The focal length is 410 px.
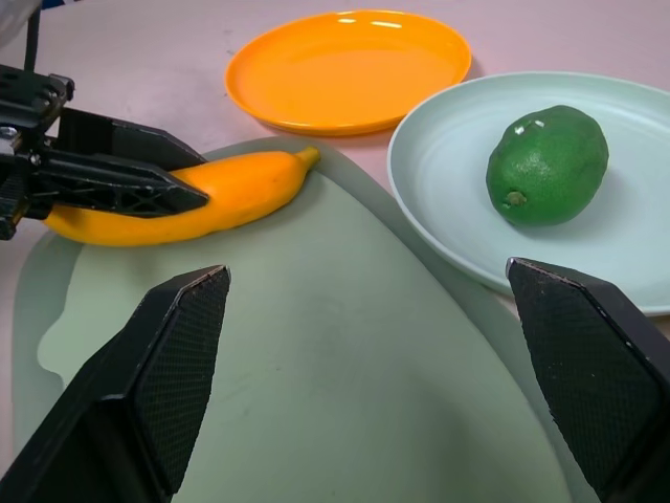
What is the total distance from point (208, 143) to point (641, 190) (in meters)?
0.28

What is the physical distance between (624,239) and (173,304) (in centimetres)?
21.1

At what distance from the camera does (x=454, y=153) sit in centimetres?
25.2

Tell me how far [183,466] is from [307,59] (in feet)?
1.21

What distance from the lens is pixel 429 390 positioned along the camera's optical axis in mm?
167

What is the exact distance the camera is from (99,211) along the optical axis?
20.1 cm

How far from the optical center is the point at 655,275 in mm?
182

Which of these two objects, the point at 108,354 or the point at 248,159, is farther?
the point at 248,159

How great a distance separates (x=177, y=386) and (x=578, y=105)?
0.30 metres

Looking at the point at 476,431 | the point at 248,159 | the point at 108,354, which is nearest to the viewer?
the point at 108,354

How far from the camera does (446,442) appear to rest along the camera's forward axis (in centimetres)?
15.3

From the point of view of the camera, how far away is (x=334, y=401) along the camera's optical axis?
170mm

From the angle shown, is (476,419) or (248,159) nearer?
(476,419)

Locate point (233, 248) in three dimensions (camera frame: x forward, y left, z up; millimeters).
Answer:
(228, 53, 1)

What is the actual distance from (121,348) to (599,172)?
21.2cm

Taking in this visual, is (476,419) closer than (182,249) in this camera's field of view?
Yes

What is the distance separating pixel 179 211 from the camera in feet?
0.66

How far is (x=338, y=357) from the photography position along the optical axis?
0.18m

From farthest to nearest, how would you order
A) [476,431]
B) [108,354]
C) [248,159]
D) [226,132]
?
[226,132]
[248,159]
[476,431]
[108,354]

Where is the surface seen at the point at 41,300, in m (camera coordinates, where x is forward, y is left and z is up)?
(0.221, 0.156, -0.027)

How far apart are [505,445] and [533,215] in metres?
0.10

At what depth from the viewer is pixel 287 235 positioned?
0.760 feet

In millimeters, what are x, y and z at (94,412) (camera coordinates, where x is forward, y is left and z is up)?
(56, 32, -22)
